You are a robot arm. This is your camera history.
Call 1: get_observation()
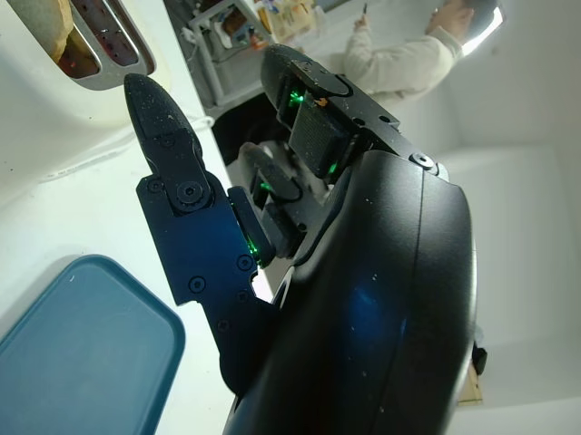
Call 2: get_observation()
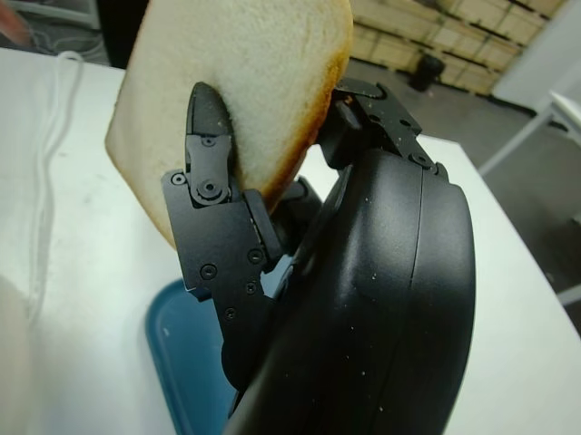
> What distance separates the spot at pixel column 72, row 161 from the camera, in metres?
0.27 metres
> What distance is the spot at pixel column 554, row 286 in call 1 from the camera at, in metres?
2.61 metres
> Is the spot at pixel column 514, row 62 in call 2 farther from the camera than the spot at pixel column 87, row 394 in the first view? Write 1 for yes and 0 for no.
1
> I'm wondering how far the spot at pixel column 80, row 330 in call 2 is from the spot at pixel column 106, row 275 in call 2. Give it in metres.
0.04 metres
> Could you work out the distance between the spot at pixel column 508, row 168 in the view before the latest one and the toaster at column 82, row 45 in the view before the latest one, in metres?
3.41 metres
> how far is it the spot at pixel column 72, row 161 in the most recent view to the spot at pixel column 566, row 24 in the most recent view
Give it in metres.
3.36 metres
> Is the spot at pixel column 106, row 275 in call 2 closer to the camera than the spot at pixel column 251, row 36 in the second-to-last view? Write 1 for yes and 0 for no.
1
